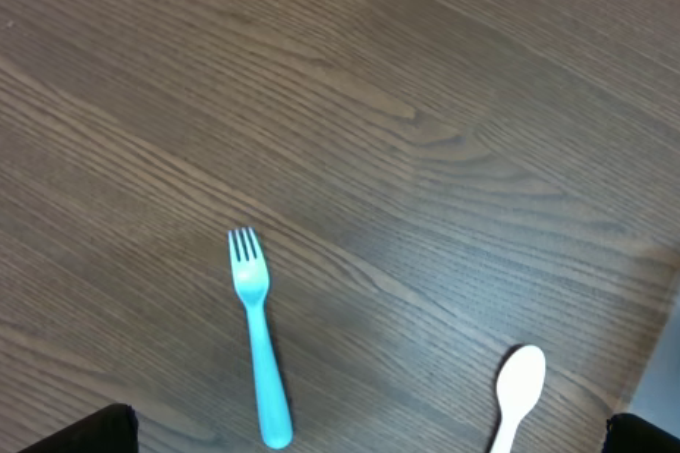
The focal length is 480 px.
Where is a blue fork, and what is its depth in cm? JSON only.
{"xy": [246, 258], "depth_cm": 34.5}
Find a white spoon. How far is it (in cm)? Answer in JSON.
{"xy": [520, 378], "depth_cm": 34.7}
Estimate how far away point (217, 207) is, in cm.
35.5
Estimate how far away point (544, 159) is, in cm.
36.9
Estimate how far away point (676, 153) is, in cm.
37.5
